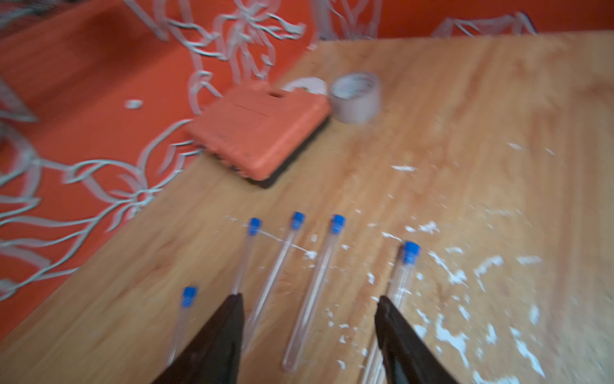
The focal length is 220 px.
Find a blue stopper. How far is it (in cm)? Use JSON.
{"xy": [337, 219], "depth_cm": 28.3}
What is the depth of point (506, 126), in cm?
30.4
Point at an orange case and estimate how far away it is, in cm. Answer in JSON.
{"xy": [256, 124], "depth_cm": 38.8}
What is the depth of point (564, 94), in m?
0.308
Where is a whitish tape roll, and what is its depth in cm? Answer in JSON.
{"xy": [355, 95], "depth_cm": 39.0}
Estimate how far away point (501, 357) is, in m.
0.176
